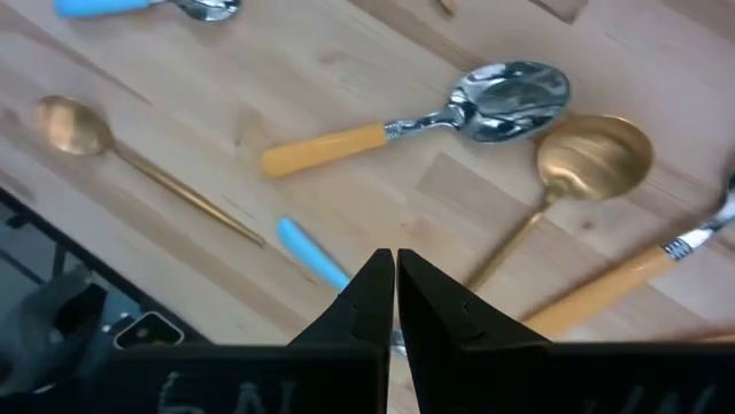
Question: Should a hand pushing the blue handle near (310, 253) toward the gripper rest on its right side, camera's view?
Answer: no

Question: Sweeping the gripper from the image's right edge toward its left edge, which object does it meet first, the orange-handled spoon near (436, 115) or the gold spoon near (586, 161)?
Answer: the gold spoon

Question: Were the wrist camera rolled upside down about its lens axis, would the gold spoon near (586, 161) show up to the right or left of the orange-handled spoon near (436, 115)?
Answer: left

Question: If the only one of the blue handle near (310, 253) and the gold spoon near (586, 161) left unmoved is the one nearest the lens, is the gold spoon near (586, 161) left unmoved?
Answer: yes

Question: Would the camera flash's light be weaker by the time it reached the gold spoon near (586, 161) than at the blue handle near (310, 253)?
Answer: no

